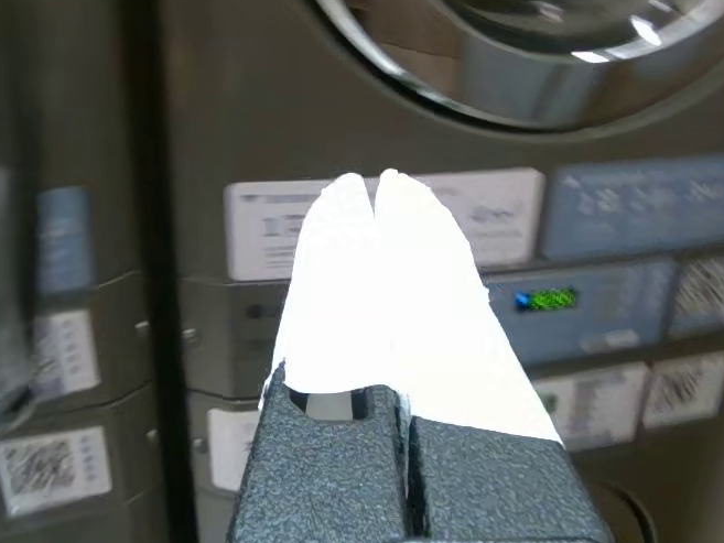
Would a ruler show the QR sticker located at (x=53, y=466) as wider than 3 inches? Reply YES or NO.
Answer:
YES.
